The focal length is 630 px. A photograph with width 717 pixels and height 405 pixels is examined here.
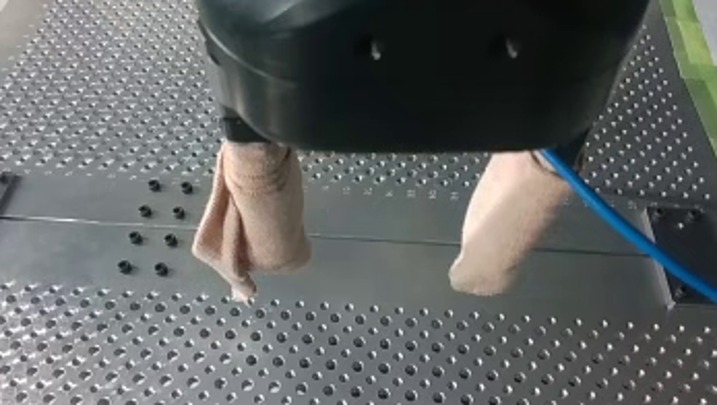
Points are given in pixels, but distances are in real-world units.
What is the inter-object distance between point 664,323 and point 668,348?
0.070 ft

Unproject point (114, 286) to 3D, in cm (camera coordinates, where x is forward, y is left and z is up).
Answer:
(51.0, 19.9, -6.8)

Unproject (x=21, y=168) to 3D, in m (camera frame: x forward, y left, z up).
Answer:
(0.590, 0.317, 0.032)

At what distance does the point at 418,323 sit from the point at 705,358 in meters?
0.217

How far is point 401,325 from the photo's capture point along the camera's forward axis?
0.491m

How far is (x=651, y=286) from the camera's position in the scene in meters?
0.519

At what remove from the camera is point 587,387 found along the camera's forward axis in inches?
18.19

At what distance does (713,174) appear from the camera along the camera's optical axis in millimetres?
599

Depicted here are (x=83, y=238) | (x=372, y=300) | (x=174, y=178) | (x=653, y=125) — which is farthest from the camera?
(x=653, y=125)

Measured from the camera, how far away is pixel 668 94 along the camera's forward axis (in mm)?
672

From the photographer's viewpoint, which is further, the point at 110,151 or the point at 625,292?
the point at 110,151

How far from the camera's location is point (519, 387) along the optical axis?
1.513ft

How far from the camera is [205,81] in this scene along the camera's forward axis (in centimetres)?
67.6

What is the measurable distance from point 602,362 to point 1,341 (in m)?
0.457

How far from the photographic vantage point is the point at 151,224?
0.551m

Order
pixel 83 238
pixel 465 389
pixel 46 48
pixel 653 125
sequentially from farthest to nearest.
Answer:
pixel 46 48 → pixel 653 125 → pixel 83 238 → pixel 465 389

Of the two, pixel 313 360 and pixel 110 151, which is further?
pixel 110 151

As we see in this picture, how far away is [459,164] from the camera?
0.604 meters

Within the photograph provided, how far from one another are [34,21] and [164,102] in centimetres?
22.3

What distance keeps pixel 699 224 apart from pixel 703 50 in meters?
0.268

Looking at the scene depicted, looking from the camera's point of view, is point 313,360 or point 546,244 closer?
point 313,360

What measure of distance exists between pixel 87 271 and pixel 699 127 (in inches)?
23.46

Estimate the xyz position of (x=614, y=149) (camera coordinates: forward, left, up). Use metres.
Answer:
(0.619, -0.250, 0.051)
